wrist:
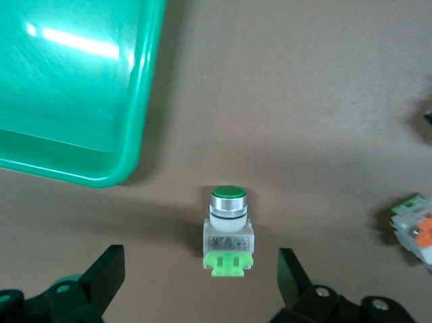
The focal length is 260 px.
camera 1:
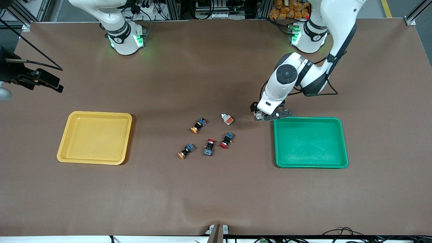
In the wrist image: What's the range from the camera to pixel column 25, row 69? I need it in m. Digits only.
0.186
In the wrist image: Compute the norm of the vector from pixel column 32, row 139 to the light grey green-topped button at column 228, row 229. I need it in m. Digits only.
0.159
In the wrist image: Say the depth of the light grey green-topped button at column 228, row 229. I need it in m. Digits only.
0.183
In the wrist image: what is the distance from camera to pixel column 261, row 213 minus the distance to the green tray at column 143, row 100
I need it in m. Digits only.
0.047
